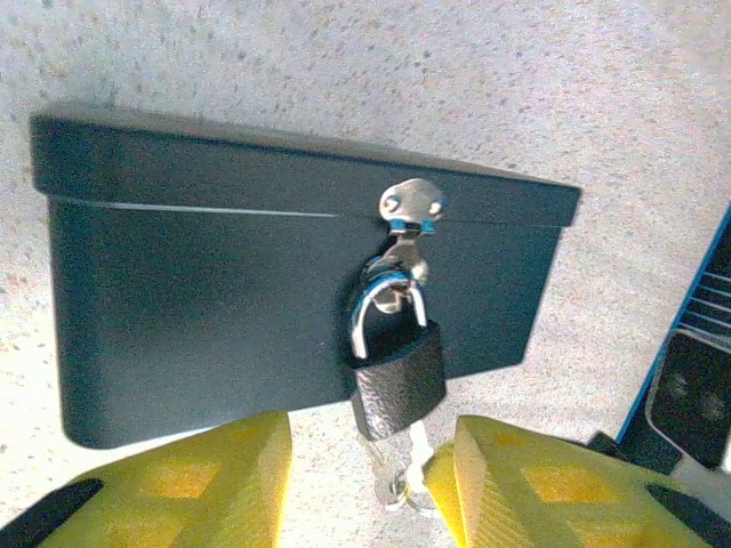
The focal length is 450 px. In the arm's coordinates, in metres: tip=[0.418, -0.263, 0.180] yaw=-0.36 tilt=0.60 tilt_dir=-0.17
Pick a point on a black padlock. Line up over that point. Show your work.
Black padlock: pixel (402, 385)
Where the gripper would land: (188, 244)
Offset right in the image ~ 0.031 m
Offset up in the image ~ -0.016 m
Image right, in the arm's axes = (cos(yaw), sin(yaw)) = (cos(-0.36), sin(-0.36)) = (0.936, -0.352)
Image up, in the arm's axes = (-sin(yaw), cos(yaw)) = (0.352, 0.936)
Move = offset right * image right + offset up * image up = 0.031 * (0.936, -0.352) + (-0.016) * (0.352, 0.936) = (0.023, -0.026) m
New position = tip + move = (0.418, -0.263) + (0.023, -0.026) = (0.441, -0.289) m
Length of the move = sqrt(0.023**2 + (-0.026)**2) = 0.035 m
Already lined up (within 0.02 m)? 0.035 >= 0.02, so no
